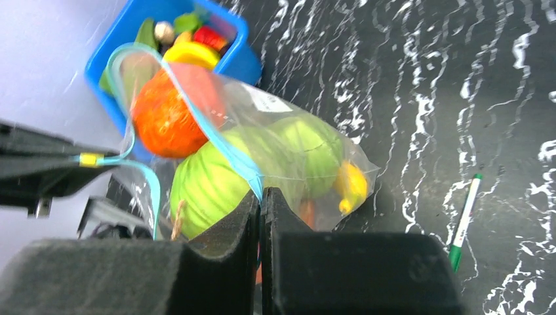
<question>What distance is pixel [241, 233] from the camera at?
A) 3.7 cm B) 8.7 cm C) 13.4 cm D) 5.6 cm</question>
<answer>B</answer>
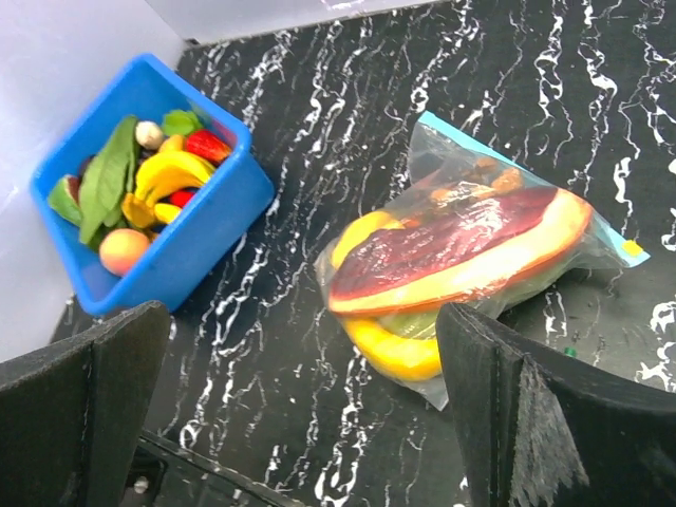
<question>What distance is pixel [296, 155] from the camera at?
A) 221.4 cm B) 123.1 cm C) 68.5 cm</question>
<answer>C</answer>
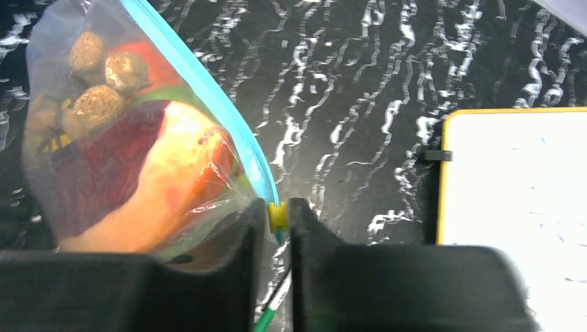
<question>What distance is pixel [554, 41] from the camera at?
A) 47.4 cm B) 31.6 cm C) 14.0 cm D) 21.0 cm</question>
<answer>A</answer>
